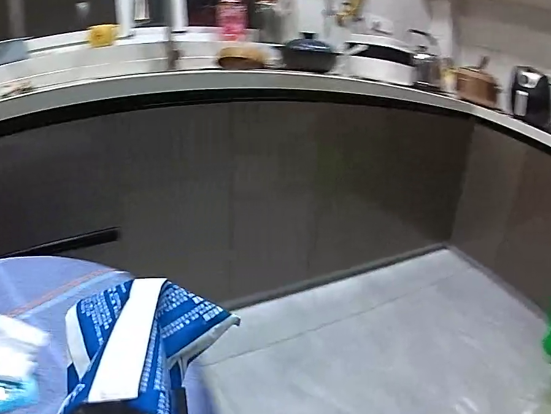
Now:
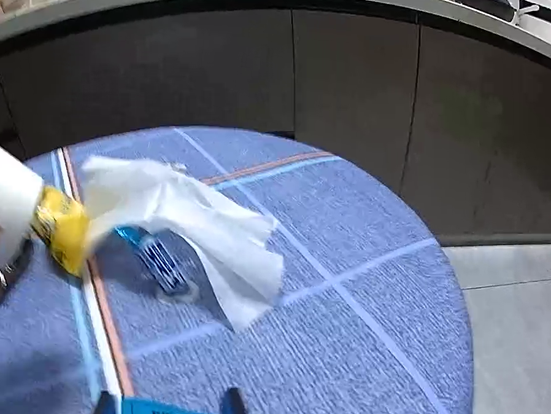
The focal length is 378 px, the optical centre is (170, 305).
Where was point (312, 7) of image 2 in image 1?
[127, 107]
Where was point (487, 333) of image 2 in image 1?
[341, 366]
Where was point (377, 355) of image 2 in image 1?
out of view
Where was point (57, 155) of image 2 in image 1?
out of view
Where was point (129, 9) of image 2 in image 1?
out of view
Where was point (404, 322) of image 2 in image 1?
hidden
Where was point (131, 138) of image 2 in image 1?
out of view
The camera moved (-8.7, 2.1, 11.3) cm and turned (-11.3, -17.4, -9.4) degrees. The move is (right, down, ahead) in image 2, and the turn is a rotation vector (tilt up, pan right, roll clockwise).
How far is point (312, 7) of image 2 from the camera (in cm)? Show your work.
Same point in image 1: (127, 107)
Lens distortion: too large to triangulate
Depth by eye ~ 59.2 cm
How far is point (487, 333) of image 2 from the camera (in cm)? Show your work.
Same point in image 1: (341, 366)
Lens distortion: too large to triangulate
Depth by eye ~ 79.1 cm
